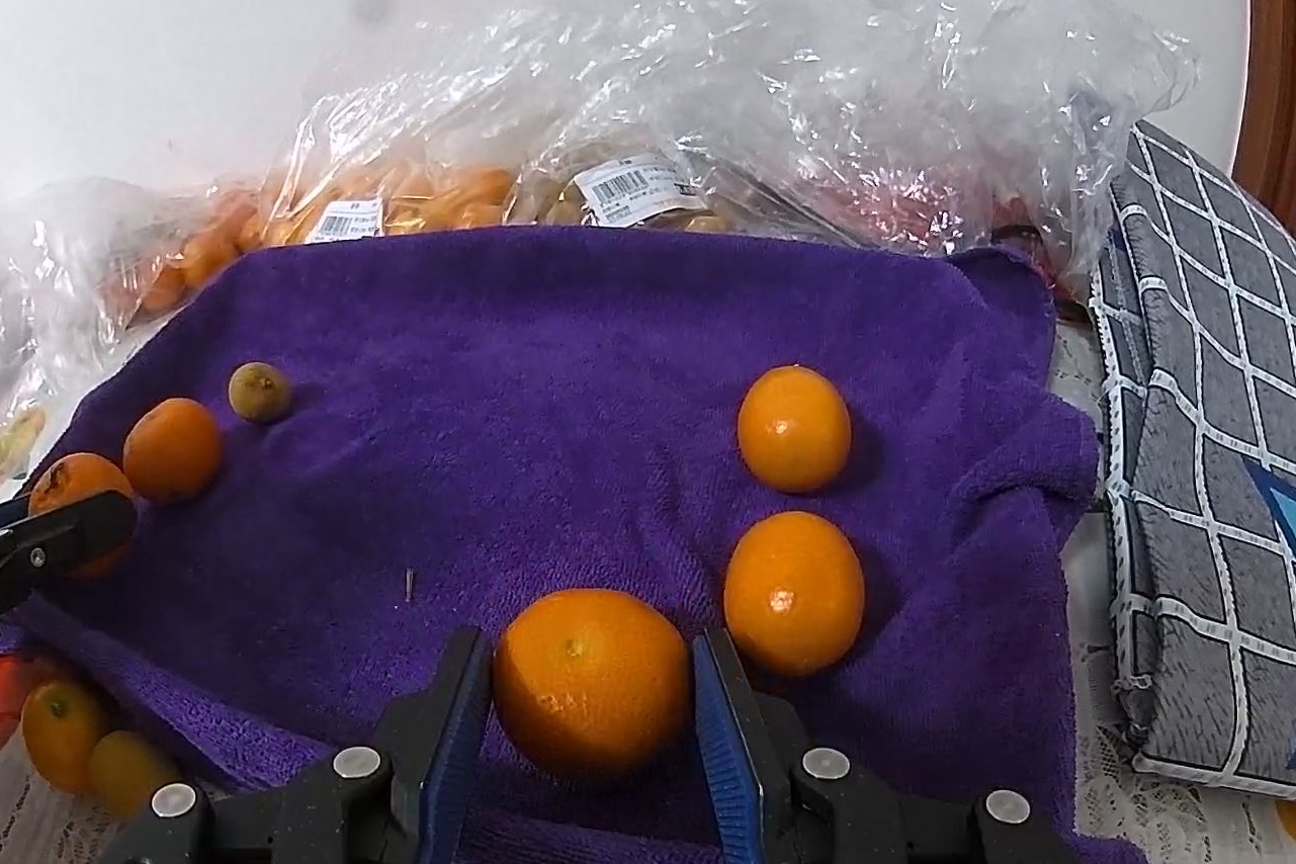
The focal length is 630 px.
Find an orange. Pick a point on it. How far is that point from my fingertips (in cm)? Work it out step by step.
Where the fingertips would meet: at (596, 657), depth ≈ 12.9 cm
Orange: at (795, 590), depth ≈ 11.9 cm
Forward = object depth − fingertip depth = 11.9 − 12.9 = -1.0 cm
Right of the fingertips ≈ 4.0 cm
Down from the fingertips ≈ -1.6 cm
Distance = √(forward² + right² + down²) = √((-1.0)² + 4.0² + (-1.6)²) = 4.4 cm
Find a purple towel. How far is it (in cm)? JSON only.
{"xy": [515, 416], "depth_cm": 20.3}
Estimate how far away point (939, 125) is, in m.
0.192
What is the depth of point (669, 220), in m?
0.253
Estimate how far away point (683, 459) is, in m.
0.179
